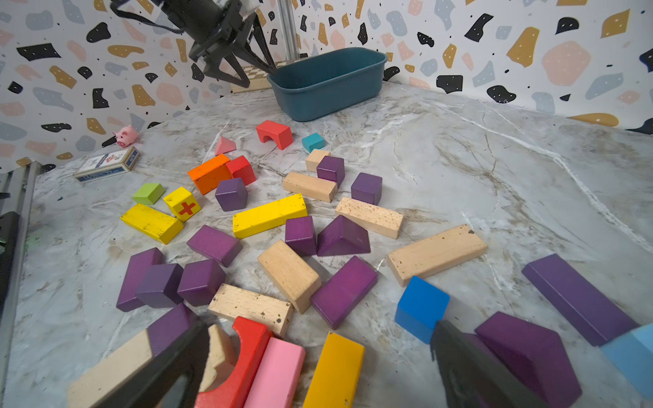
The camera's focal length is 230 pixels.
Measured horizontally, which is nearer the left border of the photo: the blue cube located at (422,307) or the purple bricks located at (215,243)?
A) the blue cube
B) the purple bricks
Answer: B) the purple bricks
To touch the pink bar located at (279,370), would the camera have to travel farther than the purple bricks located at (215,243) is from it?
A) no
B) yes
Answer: A) no
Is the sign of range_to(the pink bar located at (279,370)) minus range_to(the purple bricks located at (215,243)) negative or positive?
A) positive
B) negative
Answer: B) negative
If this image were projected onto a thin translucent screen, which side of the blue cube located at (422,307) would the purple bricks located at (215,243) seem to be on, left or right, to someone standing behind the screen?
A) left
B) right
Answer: B) right
